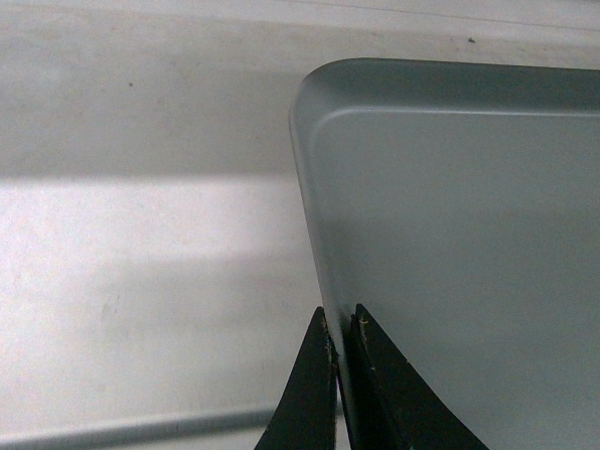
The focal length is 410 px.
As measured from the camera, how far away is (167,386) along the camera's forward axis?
171 mm

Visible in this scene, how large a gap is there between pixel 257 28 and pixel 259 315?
30.5cm

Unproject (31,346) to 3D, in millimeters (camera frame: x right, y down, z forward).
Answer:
(-116, 53, 174)

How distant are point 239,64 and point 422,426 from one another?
0.337 metres

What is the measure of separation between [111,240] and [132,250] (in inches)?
0.56

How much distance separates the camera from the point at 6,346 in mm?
175

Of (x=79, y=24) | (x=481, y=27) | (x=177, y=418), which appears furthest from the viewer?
(x=481, y=27)

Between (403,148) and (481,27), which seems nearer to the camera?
(403,148)

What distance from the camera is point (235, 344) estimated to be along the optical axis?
0.184 meters

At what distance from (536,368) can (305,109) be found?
0.105m

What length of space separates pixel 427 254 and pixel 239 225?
13.3cm

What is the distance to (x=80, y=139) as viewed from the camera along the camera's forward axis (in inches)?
10.39

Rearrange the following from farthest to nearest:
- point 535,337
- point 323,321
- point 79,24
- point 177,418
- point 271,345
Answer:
1. point 79,24
2. point 271,345
3. point 177,418
4. point 535,337
5. point 323,321

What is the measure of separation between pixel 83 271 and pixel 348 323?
16.1 centimetres

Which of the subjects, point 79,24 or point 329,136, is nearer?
point 329,136

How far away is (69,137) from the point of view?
264 mm

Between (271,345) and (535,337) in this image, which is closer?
(535,337)

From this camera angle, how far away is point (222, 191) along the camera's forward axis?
25.0 centimetres

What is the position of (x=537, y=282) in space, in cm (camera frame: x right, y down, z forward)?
(7.2, 1.8, 12.2)

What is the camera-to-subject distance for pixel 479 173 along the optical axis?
0.147 m

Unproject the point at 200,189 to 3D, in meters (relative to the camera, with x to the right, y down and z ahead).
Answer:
(-0.061, -0.022, 0.248)

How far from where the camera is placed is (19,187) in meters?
0.233

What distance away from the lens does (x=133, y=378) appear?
0.170 metres
